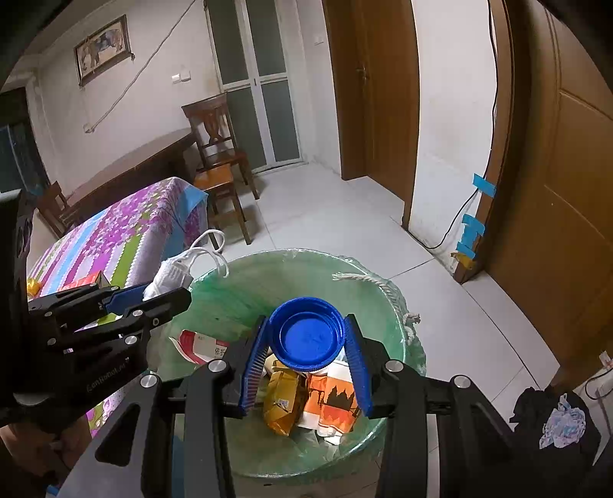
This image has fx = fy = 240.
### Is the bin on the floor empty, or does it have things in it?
it has things in it

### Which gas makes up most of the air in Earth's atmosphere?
nitrogen

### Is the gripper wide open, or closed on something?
closed on something

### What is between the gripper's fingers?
a round blue plastic lid

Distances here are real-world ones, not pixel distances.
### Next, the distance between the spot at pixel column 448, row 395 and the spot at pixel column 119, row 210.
28.5 inches

